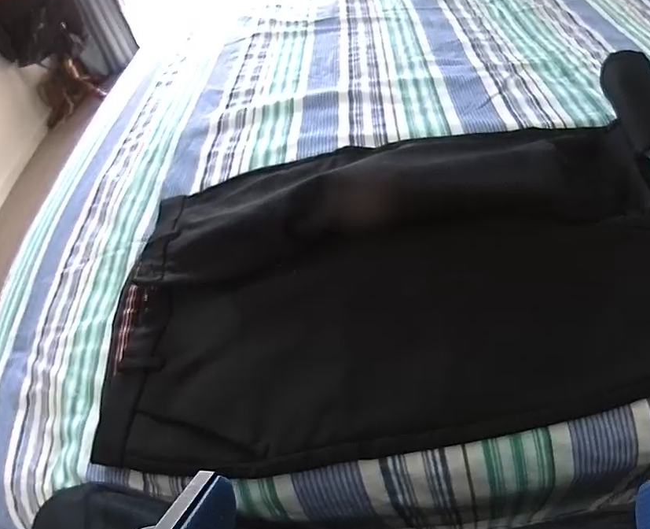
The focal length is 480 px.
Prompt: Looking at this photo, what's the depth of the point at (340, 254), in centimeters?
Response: Somewhere near 43.4 centimeters.

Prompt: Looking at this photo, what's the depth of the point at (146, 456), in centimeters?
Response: Somewhere near 35.9 centimeters.

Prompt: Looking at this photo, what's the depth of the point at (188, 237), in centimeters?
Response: Somewhere near 49.0 centimeters.

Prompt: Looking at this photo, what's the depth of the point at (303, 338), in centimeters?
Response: Somewhere near 38.9 centimeters.

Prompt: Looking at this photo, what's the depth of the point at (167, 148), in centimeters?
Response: Somewhere near 72.6 centimeters.

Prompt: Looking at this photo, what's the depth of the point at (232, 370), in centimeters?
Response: Somewhere near 38.9 centimeters.

